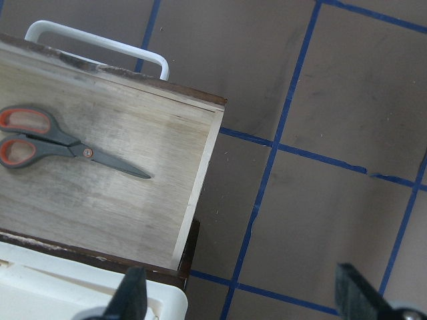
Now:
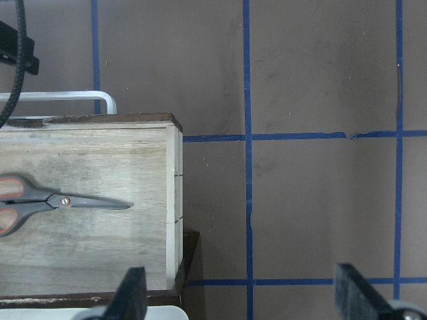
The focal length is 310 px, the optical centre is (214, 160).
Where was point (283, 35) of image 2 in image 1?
[339, 58]
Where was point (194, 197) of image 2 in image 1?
[205, 186]
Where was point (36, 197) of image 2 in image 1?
[59, 139]
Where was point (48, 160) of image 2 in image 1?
[81, 106]
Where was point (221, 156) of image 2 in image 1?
[244, 155]
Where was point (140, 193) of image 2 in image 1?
[164, 167]
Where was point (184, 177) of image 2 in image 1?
hidden
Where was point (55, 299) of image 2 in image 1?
[59, 248]
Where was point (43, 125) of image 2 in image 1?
[95, 70]
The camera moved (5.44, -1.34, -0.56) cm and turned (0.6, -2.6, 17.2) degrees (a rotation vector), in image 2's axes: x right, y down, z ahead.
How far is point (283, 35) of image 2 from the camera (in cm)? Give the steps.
Match in image 1: (339, 58)
Lens distortion: small
With the camera's turn undone = (339, 58) rotated by (-0.6, 2.6, -17.2) degrees = (319, 25)
Disparity in x = 319 - 283 = 36 px
Pixels from centre = 319 - 214 = 105 px
Depth = (focal length * move right - pixels from centre * move ahead) / disparity = (310 * 5.44 - 105 * (-0.56)) / 36 = (1686.4 - (-58.8)) / 36 = 1745.2 / 36 = 48.5 cm
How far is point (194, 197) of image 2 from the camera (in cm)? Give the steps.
Match in image 1: (205, 186)
Lens distortion: small
With the camera's turn undone = (205, 186) rotated by (-0.6, 2.6, -17.2) degrees = (227, 189)
Disparity in x = 227 - 194 = 33 px
Pixels from centre = 227 - 214 = 13 px
Depth = (focal length * move right - pixels from centre * move ahead) / disparity = (310 * 5.44 - 13 * (-0.56)) / 33 = (1686.4 - (-7.28)) / 33 = 1693.68 / 33 = 51.3 cm
